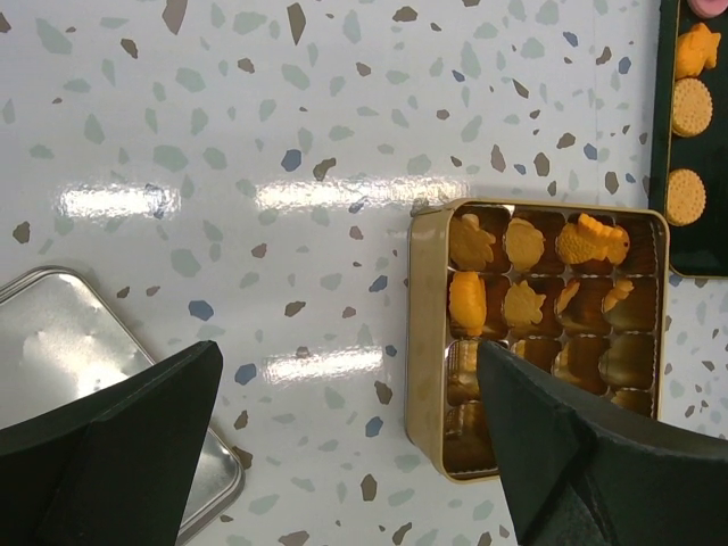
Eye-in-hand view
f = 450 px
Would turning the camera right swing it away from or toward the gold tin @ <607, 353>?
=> Toward.
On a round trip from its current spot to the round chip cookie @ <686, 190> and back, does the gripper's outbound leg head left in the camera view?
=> No.
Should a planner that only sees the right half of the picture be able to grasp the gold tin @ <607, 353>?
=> Yes.
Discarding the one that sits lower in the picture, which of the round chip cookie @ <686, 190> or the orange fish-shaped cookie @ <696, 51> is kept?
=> The orange fish-shaped cookie.
